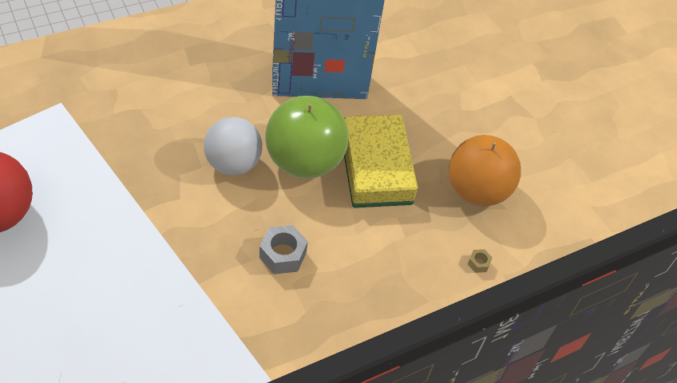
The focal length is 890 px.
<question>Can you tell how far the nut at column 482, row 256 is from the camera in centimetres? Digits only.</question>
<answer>84.7</answer>
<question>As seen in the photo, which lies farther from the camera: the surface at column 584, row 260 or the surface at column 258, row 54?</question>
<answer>surface at column 258, row 54</answer>
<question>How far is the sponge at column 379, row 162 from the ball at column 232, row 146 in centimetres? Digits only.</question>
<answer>14.4</answer>
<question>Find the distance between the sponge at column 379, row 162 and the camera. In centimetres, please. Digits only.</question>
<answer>87.2</answer>
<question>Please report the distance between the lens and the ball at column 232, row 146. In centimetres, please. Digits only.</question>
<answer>84.0</answer>
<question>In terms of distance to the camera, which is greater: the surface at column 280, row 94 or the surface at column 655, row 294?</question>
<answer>surface at column 280, row 94</answer>
